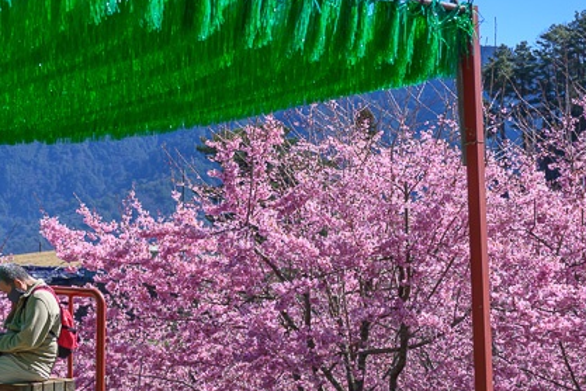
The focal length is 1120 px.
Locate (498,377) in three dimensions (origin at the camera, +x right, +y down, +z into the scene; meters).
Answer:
(2.15, 1.91, 11.71)

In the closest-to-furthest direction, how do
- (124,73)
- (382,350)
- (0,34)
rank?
(0,34) < (124,73) < (382,350)

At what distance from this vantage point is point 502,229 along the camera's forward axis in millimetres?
12089

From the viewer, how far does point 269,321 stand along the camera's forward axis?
1151cm

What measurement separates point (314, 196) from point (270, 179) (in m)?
1.07

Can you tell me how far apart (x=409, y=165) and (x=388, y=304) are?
4.97ft

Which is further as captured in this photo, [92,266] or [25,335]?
[92,266]

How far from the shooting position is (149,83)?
226 inches

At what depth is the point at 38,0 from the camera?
413 centimetres

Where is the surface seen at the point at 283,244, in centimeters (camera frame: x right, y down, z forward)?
(-10, 50, 1156)

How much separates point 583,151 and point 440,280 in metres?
2.97

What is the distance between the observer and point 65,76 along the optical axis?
5.49 metres

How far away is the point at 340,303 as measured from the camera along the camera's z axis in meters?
11.7

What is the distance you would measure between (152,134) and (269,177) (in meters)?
5.29

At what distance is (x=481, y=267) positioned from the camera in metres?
5.80

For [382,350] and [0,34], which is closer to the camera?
[0,34]

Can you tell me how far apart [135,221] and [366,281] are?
355 cm

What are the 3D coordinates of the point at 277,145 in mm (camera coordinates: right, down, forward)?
(-179, -570, 12855)

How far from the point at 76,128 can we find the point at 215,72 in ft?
5.67

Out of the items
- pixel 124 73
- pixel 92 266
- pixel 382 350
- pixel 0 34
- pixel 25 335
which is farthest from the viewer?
pixel 92 266

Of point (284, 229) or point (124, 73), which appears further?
point (284, 229)

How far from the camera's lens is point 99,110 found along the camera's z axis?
21.2 ft

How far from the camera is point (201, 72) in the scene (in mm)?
5527
